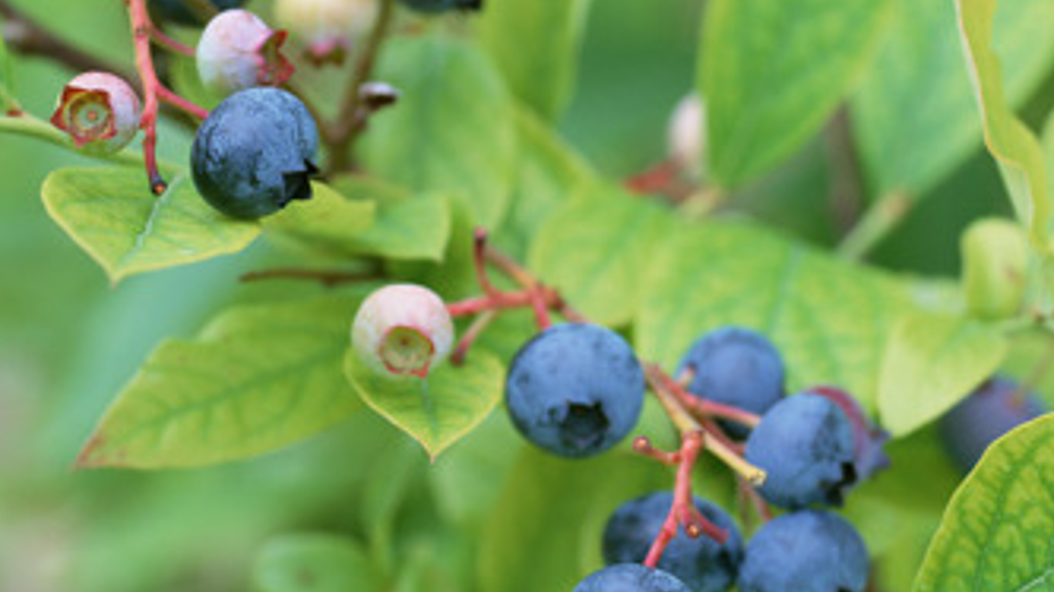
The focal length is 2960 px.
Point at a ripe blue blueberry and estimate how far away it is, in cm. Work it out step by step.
Pixel: (682, 549)
Edges: (609, 520), (739, 561)
Span in the image = √((739 - 609)² + (561 - 520)²) = 136 px
True span ≈ 1.2 cm
Distance = focal length × true span / span in the image = 2960 × 1.2 / 136 = 26.1 cm
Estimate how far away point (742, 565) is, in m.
0.259
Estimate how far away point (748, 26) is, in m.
0.310
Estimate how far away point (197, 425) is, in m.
0.264
